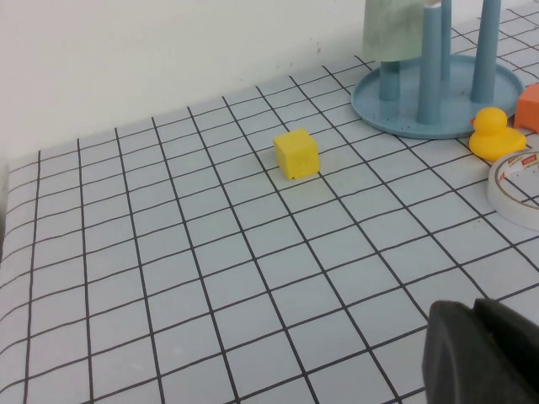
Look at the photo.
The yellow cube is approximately 2 in in width.
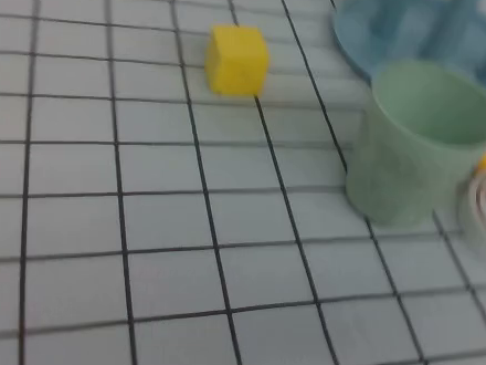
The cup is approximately 3 in in width.
